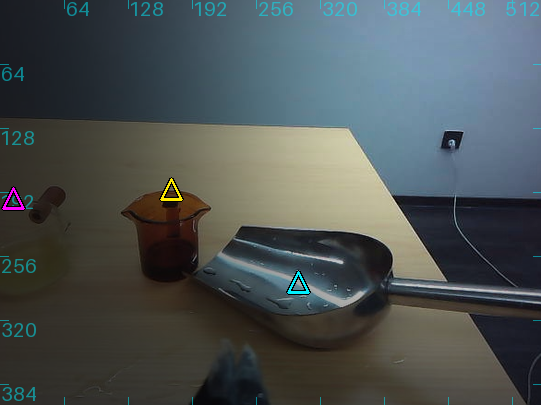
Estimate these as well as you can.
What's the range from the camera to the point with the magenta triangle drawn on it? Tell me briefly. The depth is 48.1 centimetres.
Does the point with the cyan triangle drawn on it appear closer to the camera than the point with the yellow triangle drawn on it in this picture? Yes
